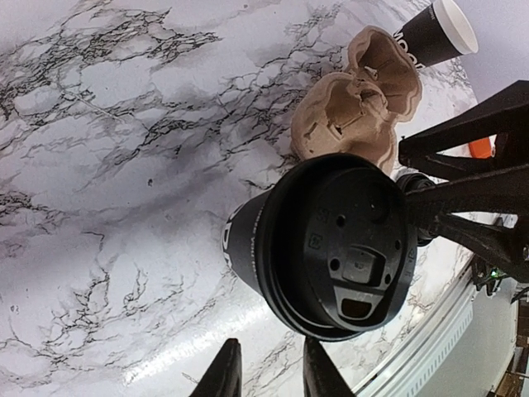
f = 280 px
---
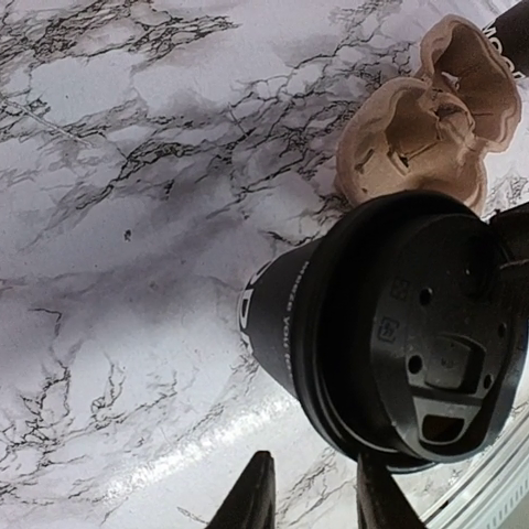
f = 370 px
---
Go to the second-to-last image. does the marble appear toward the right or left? left
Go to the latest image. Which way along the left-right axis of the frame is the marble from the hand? left
